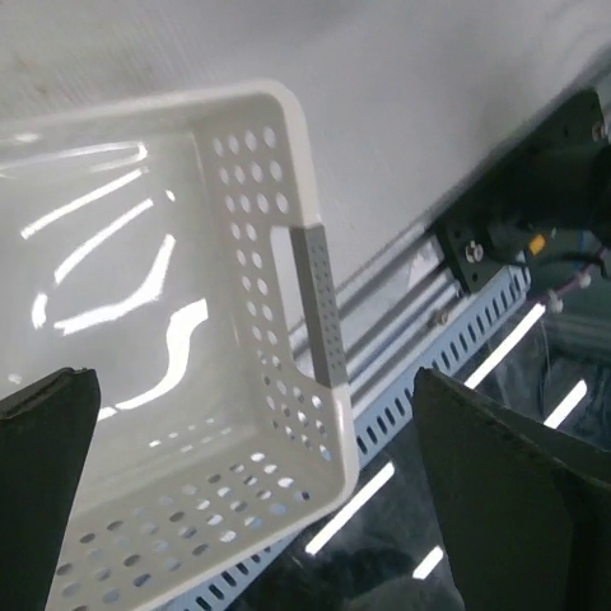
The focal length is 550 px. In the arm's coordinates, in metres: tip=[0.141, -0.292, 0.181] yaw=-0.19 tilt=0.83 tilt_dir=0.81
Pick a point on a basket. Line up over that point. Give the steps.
Basket: at (8, 251)
Spot straight below the gripper: (97, 309)
Error right in the picture ≈ -0.041 m
Error up in the picture ≈ 0.032 m
Picture right, in the arm's axes = (cos(yaw), sin(yaw)) = (cos(-0.19), sin(-0.19)) = (0.982, -0.189)
Picture up, in the arm's axes = (-sin(yaw), cos(yaw)) = (0.189, 0.982)
Move = error right × picture right + error up × picture up = -0.041 × (0.982, -0.189) + 0.032 × (0.189, 0.982) = (-0.034, 0.039) m
Target = tip + move = (0.141, -0.292) + (-0.034, 0.039) = (0.107, -0.253) m
Distance to move = √((-0.034)² + 0.039²) = 0.052 m
Lined up before the move (within 0.02 m)? 0.052 ≥ 0.02, so no
